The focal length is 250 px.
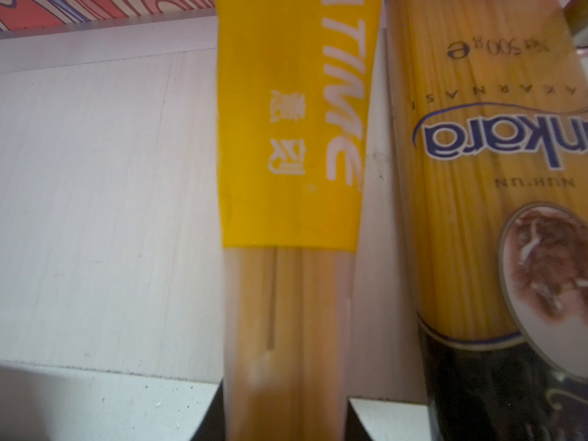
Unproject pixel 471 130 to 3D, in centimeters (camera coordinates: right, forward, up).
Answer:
(7.7, 11.4, 3.7)

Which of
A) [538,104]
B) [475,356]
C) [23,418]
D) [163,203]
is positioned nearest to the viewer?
[475,356]

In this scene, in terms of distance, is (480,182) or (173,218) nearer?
(480,182)

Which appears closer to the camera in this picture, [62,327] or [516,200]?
[516,200]

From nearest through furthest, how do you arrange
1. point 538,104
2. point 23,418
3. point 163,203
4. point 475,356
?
point 475,356 < point 538,104 < point 163,203 < point 23,418

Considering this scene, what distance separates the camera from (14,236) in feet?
0.483

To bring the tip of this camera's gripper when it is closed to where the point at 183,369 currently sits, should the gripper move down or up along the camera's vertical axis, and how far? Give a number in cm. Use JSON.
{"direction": "down", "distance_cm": 2.0}

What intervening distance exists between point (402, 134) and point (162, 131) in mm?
146

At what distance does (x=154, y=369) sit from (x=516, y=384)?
0.490 ft

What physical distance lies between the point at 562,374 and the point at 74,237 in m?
0.233

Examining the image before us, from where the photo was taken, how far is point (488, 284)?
0.098 m

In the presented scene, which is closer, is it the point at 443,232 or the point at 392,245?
the point at 443,232

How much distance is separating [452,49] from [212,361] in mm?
185

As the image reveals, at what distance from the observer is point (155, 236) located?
139mm

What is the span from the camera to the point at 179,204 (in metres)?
0.143

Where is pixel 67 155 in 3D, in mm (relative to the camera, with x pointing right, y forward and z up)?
(-158, 160, 42)

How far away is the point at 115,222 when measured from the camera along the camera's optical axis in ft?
0.472

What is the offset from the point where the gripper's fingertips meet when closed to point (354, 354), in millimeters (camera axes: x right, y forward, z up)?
(36, 23, -8)

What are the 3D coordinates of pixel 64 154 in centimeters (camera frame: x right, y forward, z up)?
(-16.1, 16.0, 4.3)

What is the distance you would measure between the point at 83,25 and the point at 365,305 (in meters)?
0.472

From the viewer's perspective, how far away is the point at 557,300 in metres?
0.093

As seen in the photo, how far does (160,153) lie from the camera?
0.504 ft

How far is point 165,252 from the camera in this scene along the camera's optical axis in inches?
5.37

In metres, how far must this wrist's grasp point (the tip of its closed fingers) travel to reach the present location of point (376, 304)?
0.057

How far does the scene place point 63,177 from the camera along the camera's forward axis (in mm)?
155

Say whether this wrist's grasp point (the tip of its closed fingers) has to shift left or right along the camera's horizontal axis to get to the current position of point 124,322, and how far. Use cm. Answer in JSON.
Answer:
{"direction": "left", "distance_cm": 8.4}
